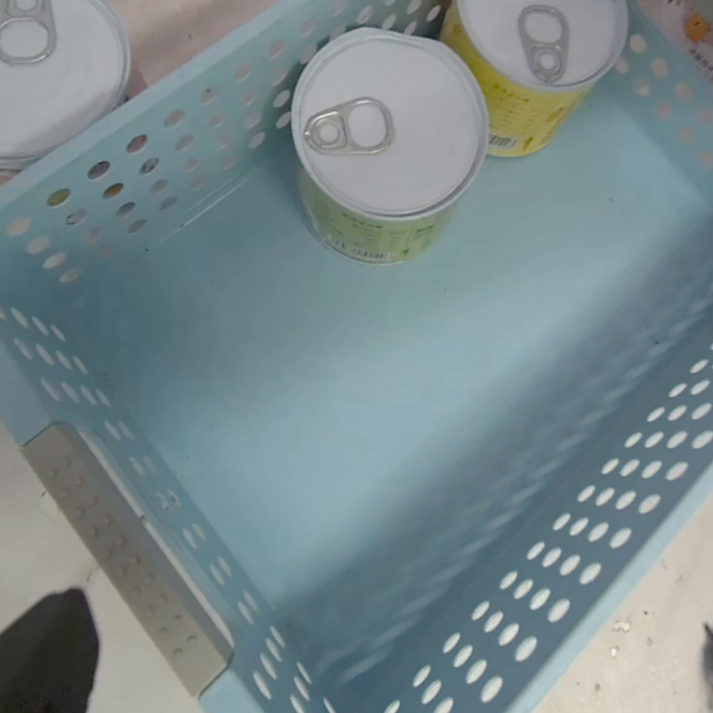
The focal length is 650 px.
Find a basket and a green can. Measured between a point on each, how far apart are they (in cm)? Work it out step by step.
Basket: pixel (375, 475), depth ≈ 27.2 cm
Green can: pixel (387, 125), depth ≈ 24.7 cm
Difference in the image plane ≈ 13.2 cm
Depth difference = 27.2 − 24.7 = 2.5 cm
Total distance = √(difference in the image plane² + depth difference²) = √(13.2² + 2.5²) = 13.4 cm
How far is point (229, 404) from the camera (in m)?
0.269
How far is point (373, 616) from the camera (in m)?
0.257
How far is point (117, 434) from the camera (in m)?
0.230
